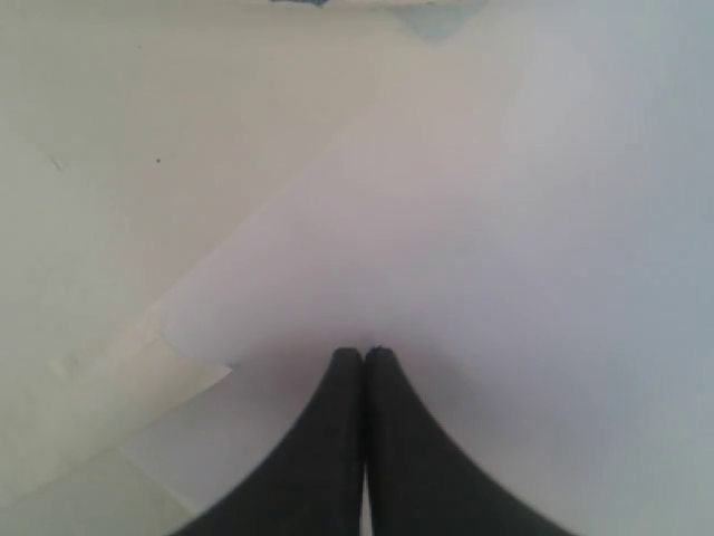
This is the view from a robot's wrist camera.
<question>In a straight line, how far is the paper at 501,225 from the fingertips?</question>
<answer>71 mm</answer>
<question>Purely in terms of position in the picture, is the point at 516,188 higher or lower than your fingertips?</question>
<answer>higher</answer>
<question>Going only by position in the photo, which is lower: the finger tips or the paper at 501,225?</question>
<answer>the finger tips</answer>
